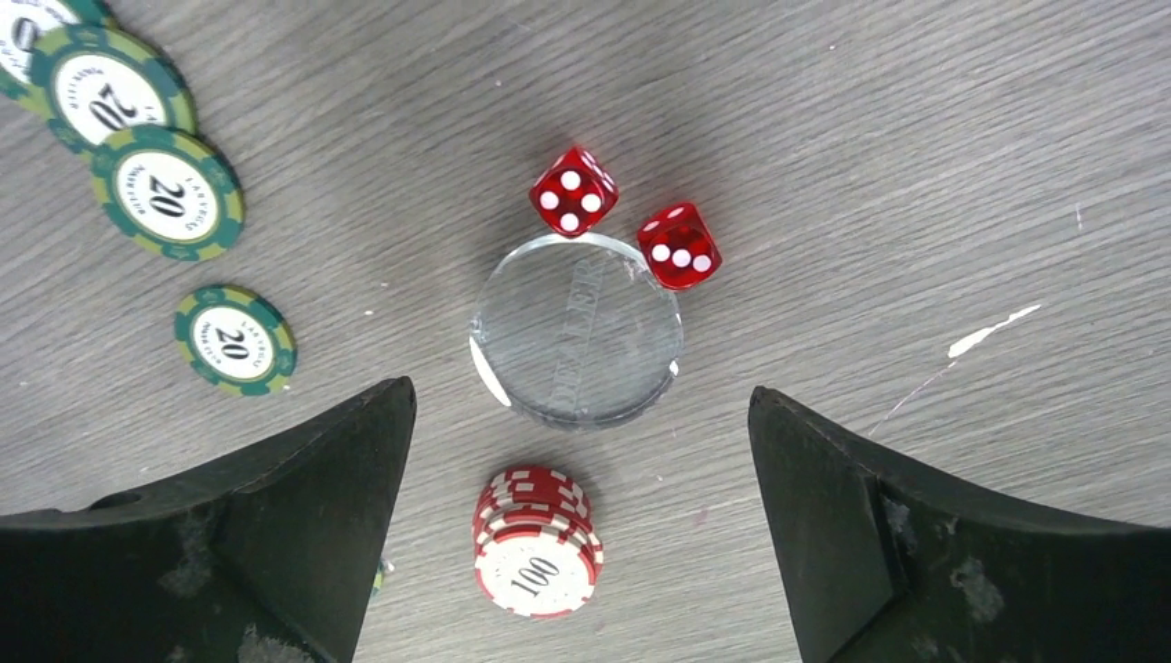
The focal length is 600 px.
**Question:** How far is the green-rimmed chip at (238, 346) from me, looking through this camera?
A) 0.194 m
B) 0.101 m
**Answer:** A

**Question:** What's the actual width across the dice at (575, 189)?
A) 0.040 m
B) 0.009 m
C) 0.019 m
**Answer:** C

**Question:** How wide do my fingers need to spread to hold the green-rimmed chip at (238, 346)?
A) 0.073 m
B) 0.040 m
C) 0.022 m
**Answer:** B

